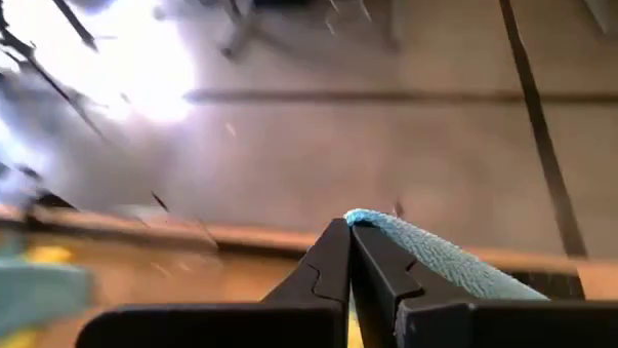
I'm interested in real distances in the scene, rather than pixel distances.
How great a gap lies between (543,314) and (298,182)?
161.3cm

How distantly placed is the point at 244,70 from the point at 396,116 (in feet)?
3.630

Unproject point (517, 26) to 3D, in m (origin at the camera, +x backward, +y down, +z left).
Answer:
(-2.121, -0.970, -1.367)

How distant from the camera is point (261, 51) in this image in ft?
7.852

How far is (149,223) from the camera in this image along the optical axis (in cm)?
55.3

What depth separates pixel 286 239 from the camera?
487mm

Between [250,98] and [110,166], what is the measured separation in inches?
35.62

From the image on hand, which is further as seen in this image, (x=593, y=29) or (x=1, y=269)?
(x=593, y=29)

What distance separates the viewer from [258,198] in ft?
5.330

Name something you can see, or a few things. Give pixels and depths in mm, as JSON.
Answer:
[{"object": "teal towel", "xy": [434, 254], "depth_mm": 93}]

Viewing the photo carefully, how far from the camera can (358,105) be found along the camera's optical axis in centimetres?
191.1

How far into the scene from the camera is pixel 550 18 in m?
2.107

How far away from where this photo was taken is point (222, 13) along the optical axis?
281.6 cm

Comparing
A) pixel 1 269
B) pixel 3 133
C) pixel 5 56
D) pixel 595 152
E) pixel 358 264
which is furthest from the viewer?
pixel 5 56

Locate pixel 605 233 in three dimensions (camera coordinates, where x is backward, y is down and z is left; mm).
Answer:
(-1257, 235, -1171)

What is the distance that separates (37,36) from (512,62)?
376.1cm

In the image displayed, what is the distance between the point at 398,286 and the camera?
0.205 feet
